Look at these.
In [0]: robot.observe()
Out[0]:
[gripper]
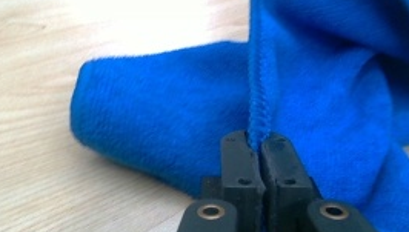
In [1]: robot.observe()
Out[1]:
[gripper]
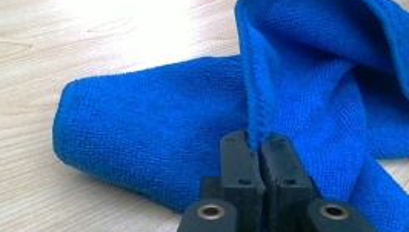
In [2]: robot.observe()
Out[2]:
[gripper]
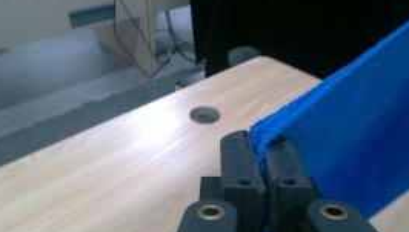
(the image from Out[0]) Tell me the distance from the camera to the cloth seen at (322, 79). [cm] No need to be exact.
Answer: 17 cm
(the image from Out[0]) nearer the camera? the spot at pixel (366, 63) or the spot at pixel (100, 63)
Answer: the spot at pixel (100, 63)
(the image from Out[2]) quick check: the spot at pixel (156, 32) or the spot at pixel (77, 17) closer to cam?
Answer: the spot at pixel (77, 17)
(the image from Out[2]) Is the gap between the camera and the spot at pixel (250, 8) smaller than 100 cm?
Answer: no
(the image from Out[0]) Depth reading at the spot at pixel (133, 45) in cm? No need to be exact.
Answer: 22 cm
